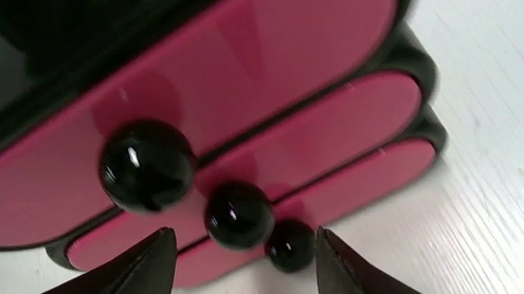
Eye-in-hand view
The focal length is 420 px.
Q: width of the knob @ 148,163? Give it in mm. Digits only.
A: 28
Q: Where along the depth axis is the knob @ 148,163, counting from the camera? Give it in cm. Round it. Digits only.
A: 12
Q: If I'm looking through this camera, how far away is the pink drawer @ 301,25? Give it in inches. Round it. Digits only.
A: 5
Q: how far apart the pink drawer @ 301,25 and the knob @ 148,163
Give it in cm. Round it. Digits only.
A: 6
